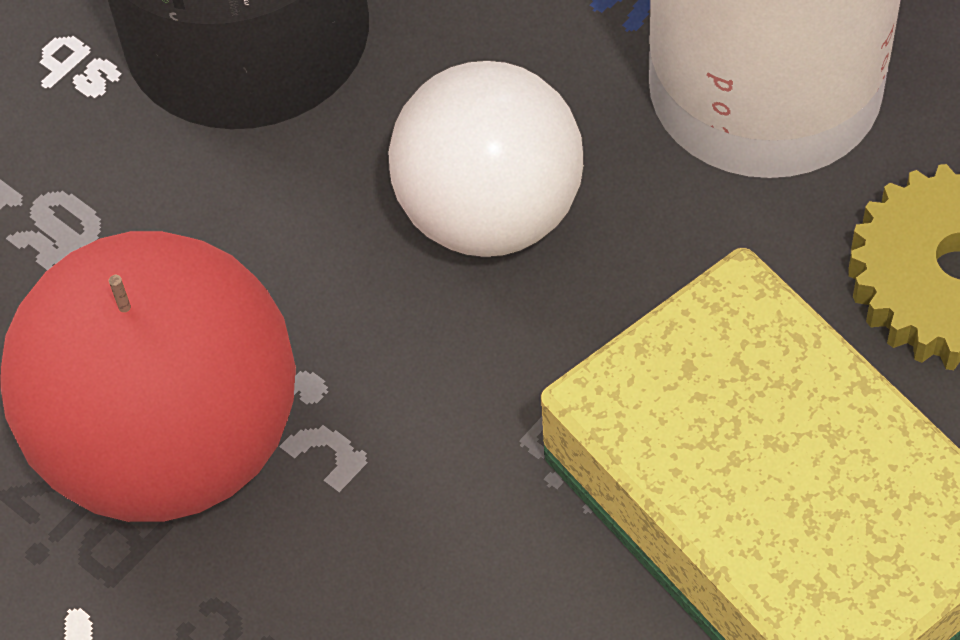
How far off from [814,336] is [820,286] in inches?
1.64

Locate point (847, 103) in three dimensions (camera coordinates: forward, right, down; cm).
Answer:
(50.2, 8.2, -4.8)

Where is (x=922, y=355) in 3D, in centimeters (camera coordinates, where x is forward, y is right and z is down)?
(49.0, 9.6, 0.8)

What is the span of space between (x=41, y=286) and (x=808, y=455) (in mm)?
158

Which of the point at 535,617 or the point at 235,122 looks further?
the point at 235,122

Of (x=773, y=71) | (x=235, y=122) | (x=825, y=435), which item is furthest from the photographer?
(x=235, y=122)

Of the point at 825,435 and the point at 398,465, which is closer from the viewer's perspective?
the point at 825,435

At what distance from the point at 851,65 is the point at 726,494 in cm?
10.4

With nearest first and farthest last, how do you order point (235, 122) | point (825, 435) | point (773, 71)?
point (825, 435) → point (773, 71) → point (235, 122)

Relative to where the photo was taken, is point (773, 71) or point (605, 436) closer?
point (605, 436)

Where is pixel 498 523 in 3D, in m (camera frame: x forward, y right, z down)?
(0.477, 0.004, 0.043)

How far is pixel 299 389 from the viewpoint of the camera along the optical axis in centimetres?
49.6

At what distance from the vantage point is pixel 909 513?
1.451 ft

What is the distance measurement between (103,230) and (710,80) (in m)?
0.14

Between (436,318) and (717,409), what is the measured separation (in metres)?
0.08

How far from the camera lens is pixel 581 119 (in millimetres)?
530

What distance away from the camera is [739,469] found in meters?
0.45

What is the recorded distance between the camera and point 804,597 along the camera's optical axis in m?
0.43

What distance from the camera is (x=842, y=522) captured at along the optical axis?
44.2cm

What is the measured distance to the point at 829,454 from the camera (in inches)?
17.71

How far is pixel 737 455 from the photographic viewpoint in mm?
451

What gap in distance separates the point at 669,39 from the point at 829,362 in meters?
0.09

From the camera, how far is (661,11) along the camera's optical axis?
495 millimetres
